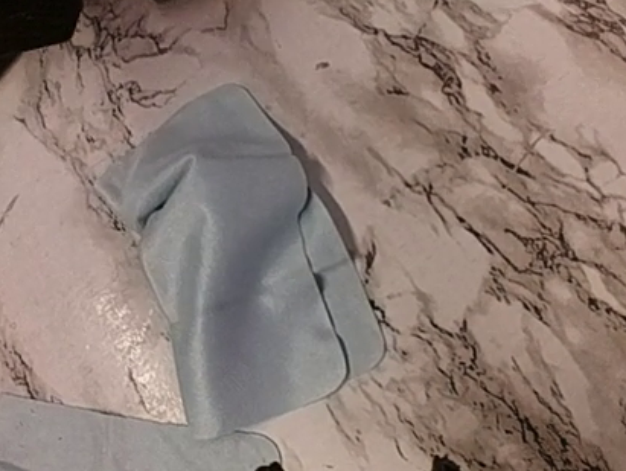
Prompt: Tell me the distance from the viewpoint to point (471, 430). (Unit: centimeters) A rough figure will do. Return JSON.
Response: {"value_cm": 15}

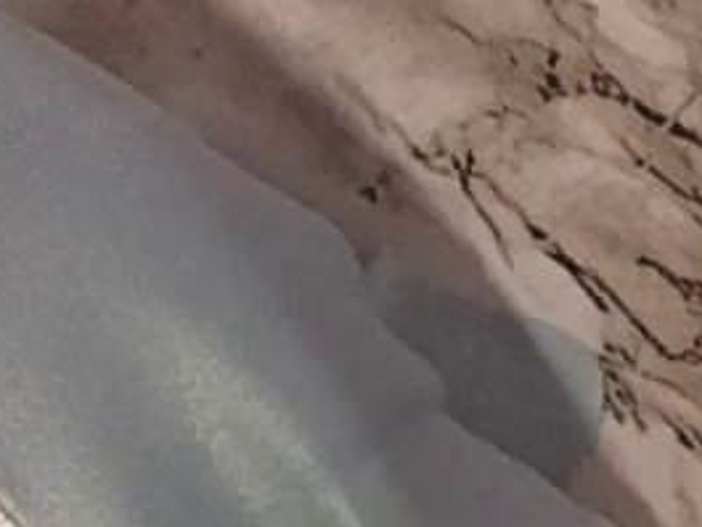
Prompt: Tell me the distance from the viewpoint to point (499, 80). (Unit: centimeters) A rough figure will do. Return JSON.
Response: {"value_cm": 14}

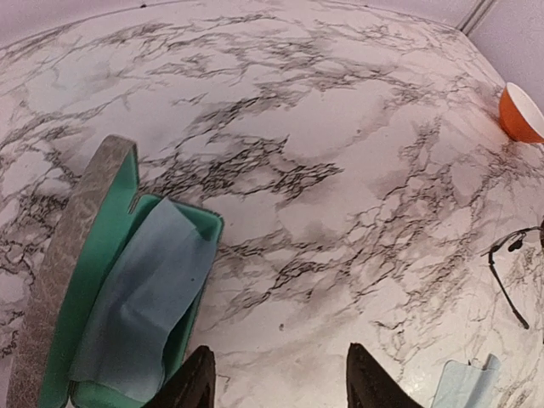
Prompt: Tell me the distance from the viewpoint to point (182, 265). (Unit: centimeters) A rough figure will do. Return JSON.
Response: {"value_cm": 18}

